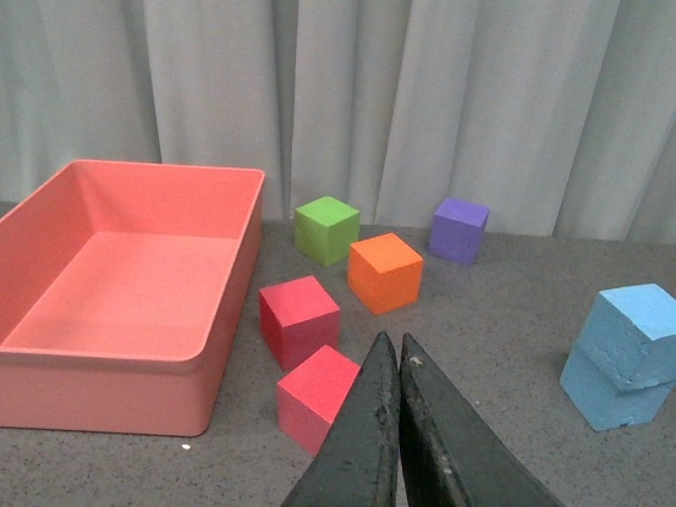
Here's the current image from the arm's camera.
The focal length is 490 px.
**Question:** is the point at column 4, row 321 nearer to camera compared to the point at column 111, row 478
Write 1 for yes and 0 for no.
**Answer:** 0

**Question:** is the point at column 500, row 231 nearer to camera compared to the point at column 243, row 100
Write 1 for yes and 0 for no.
**Answer:** 0

**Question:** From the viewpoint of this shot, is the point at column 467, row 230 under 0.5 metres away? Write 1 for yes and 0 for no.
**Answer:** 0

